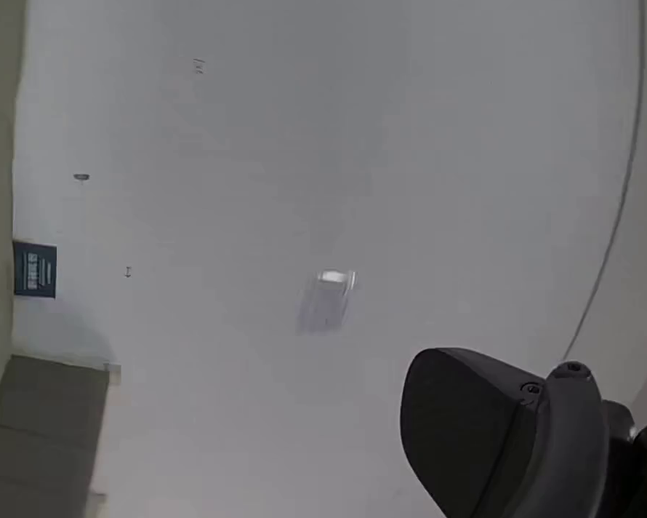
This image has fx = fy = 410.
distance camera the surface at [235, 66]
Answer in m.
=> 0.97 m.
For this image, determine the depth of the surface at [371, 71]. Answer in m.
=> 1.12 m.
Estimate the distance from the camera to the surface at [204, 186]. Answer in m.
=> 1.08 m.
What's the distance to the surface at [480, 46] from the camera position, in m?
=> 1.23 m.
